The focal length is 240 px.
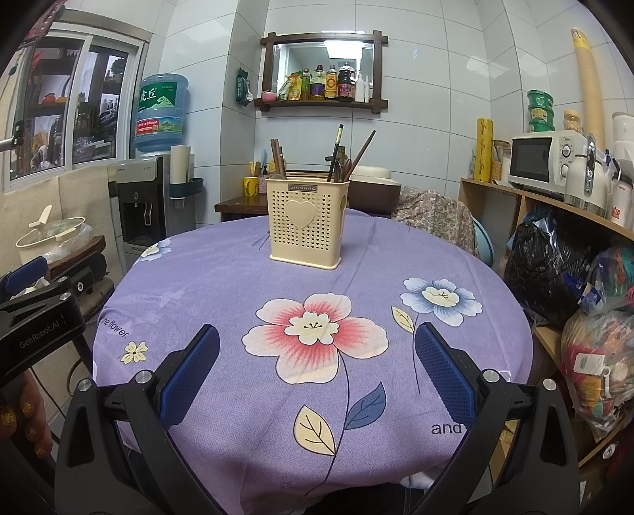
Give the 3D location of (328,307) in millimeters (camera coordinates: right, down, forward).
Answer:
(16, 71, 329)

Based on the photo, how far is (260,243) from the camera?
0.540 m

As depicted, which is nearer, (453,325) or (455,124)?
(453,325)

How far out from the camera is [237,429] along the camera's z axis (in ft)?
0.494

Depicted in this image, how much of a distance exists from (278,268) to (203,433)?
0.320 metres

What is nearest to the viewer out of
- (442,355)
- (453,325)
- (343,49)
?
(442,355)

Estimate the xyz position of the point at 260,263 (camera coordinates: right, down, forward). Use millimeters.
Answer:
(-106, 15, 452)

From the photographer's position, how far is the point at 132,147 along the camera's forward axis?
92.0 cm

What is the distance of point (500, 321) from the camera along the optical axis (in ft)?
0.923

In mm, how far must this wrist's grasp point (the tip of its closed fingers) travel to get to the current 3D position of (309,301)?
214

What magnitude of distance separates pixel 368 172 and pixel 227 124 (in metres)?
0.739

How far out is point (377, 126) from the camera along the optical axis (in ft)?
4.059

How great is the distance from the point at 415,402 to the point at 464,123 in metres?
1.557

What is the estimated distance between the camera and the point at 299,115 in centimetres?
127.7

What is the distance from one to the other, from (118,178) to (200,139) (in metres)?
0.462

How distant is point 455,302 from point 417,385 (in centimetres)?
19.4

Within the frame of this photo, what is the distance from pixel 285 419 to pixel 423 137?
1482 millimetres

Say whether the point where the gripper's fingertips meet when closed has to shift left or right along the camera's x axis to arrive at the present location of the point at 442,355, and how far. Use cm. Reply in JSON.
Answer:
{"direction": "right", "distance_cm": 4.9}

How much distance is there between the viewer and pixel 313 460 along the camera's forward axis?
0.429ft

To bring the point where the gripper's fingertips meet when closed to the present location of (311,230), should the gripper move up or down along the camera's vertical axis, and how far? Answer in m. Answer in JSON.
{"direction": "up", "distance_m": 0.080}

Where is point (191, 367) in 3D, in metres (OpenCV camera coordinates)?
(-0.049, 0.043, 0.079)

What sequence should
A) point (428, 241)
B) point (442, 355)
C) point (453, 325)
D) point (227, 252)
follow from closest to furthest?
point (442, 355) → point (453, 325) → point (227, 252) → point (428, 241)

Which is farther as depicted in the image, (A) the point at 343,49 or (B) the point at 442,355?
(A) the point at 343,49

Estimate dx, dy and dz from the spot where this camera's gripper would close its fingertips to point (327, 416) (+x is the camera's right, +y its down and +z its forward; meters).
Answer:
(0.007, 0.097, 0.042)

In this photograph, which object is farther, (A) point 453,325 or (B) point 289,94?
(B) point 289,94

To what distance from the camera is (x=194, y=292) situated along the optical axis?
338 millimetres

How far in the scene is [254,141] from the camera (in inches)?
53.61
